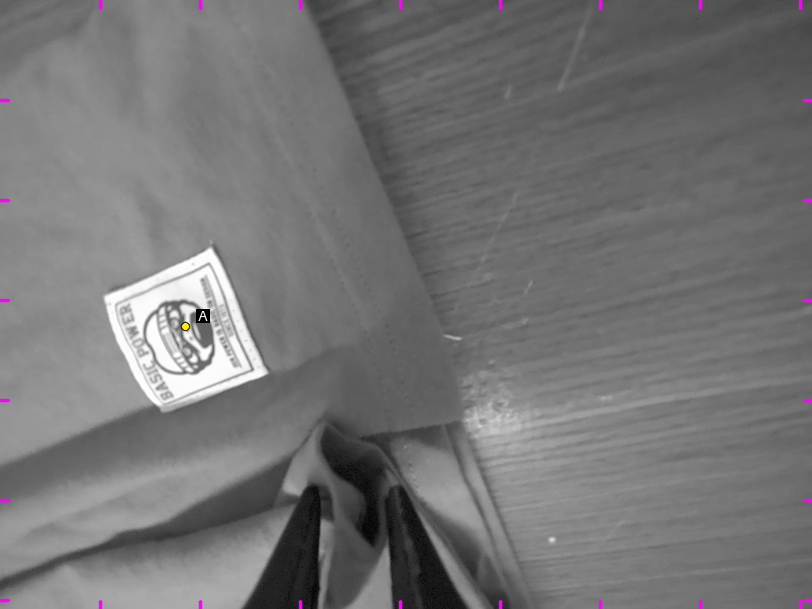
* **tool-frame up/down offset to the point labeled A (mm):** 35 up
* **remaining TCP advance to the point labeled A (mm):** 29
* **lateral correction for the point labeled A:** left
